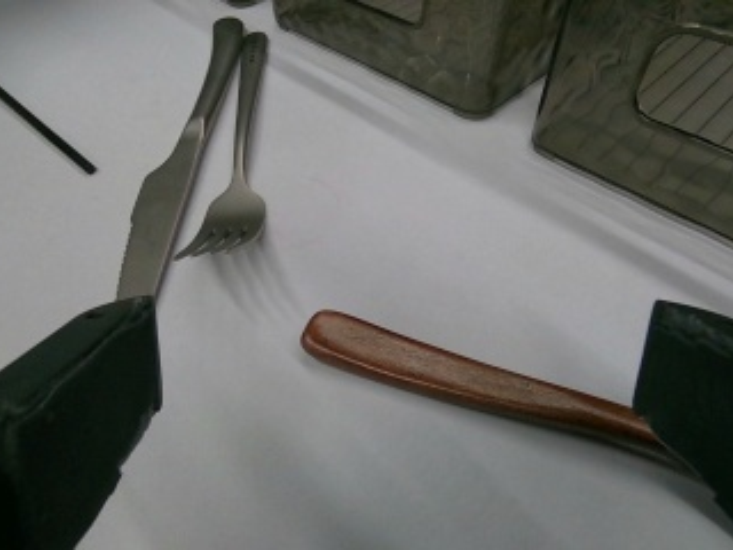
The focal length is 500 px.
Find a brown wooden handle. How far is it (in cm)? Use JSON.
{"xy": [347, 342], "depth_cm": 14.8}
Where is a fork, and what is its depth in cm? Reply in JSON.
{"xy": [232, 225], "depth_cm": 18.5}
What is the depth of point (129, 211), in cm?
19.7
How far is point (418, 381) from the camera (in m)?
0.140
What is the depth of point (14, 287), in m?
0.176
